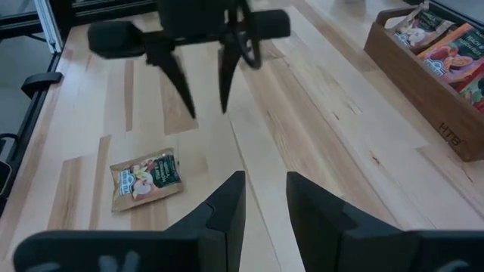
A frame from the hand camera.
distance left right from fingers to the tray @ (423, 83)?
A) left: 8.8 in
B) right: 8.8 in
B) right: 8.8 in
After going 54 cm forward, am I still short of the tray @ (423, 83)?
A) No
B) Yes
A) No
